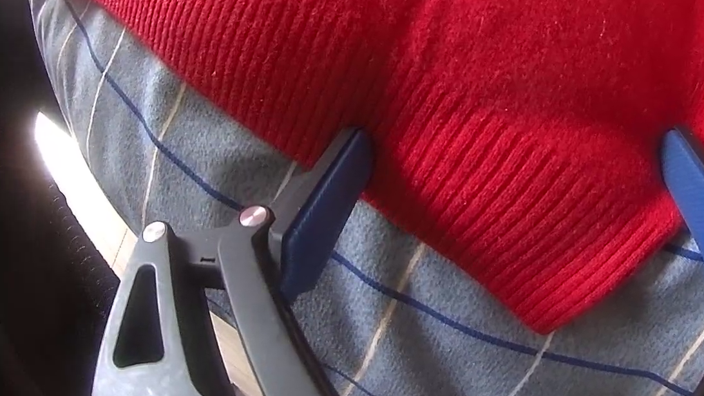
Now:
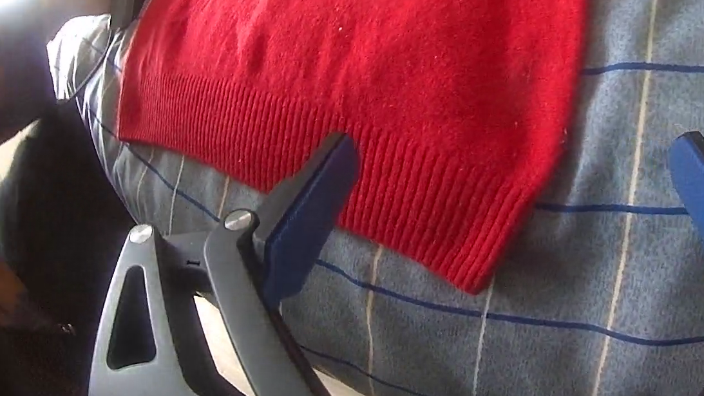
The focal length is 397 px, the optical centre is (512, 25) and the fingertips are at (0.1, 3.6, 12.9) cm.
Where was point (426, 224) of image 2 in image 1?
[512, 244]
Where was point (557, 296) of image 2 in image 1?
[628, 339]
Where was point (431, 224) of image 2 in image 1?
[521, 246]
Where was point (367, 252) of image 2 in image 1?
[402, 249]
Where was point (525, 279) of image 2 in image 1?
[602, 319]
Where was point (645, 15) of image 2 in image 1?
out of view
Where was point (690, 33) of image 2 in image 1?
out of view
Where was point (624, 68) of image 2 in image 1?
out of view
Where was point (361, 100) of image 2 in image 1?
[457, 53]
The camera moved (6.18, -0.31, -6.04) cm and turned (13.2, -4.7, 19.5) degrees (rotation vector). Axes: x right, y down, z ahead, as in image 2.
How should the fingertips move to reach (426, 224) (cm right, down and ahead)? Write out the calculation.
Same point in image 1: (512, 244)
Lens distortion: too large to triangulate
Depth by eye ≈ 13.2 cm
Right of the camera ≈ -3.2 cm
Down from the camera ≈ 7.4 cm
From the fingertips = (right, down, depth) - fingertips = (-3.2, 7.4, 13.2) - (0.1, 3.6, 12.9) = (-3.3, 3.8, 0.3) cm
Between the fingers? no
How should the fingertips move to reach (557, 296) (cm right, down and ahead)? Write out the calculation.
Same point in image 1: (628, 339)
Lens distortion: too large to triangulate
Depth by eye ≈ 11.4 cm
Right of the camera ≈ 1.6 cm
Down from the camera ≈ 9.4 cm
From the fingertips = (right, down, depth) - fingertips = (1.6, 9.4, 11.4) - (0.1, 3.6, 12.9) = (1.5, 5.8, -1.5) cm
Between the fingers? no
